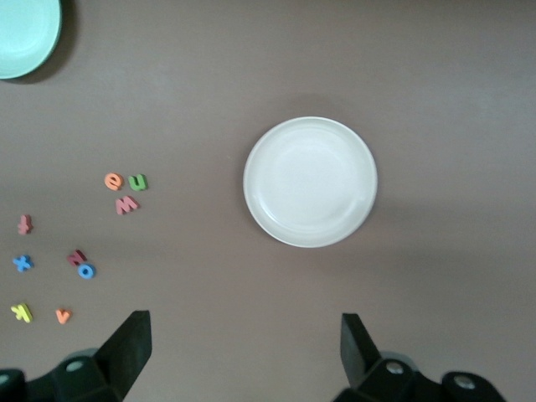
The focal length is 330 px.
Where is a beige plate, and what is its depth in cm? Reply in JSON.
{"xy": [310, 181], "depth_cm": 50.8}
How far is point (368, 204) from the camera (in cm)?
49.6
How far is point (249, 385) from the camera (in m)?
0.593
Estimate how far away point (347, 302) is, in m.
0.551
